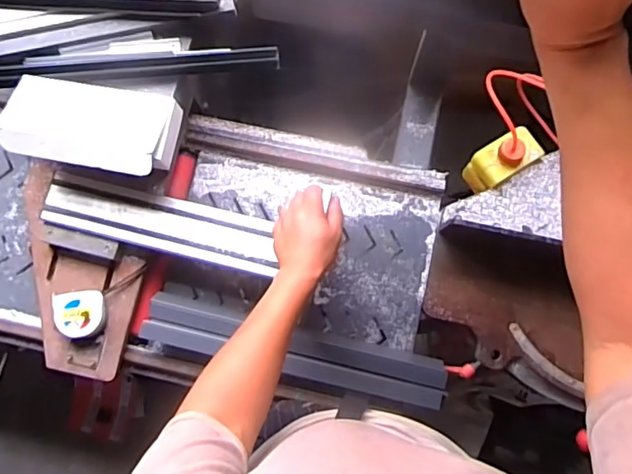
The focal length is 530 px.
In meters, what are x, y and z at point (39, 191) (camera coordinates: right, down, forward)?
(-0.427, -0.070, 0.817)

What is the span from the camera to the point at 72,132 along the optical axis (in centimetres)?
70.6

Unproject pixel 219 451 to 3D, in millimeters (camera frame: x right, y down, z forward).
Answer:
(-77, 172, 424)

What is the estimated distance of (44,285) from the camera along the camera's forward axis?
0.81 meters

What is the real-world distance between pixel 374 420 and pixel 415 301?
0.28 m

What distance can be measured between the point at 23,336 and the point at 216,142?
429mm

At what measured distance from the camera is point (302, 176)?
862mm

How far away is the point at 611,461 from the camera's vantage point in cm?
32.5

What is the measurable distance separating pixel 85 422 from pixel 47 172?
96.4cm

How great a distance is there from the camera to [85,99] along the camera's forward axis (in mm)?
721

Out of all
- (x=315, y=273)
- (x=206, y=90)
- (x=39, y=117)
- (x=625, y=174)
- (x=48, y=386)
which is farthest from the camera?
(x=48, y=386)

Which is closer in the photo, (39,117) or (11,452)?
(39,117)

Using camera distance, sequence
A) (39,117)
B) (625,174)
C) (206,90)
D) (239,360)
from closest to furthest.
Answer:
(625,174) → (239,360) → (39,117) → (206,90)

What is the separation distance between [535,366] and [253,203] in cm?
49.9

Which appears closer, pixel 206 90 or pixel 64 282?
pixel 64 282

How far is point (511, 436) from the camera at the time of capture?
3.731 feet

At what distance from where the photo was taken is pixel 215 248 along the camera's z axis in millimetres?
764

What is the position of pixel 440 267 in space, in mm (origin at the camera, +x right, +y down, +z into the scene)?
(193, 46, 820)

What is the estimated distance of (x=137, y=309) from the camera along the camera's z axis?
2.696 ft

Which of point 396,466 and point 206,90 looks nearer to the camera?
point 396,466

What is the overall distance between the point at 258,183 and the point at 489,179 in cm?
36.9

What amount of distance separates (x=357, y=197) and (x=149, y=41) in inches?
15.28

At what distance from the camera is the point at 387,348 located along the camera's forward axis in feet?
2.64
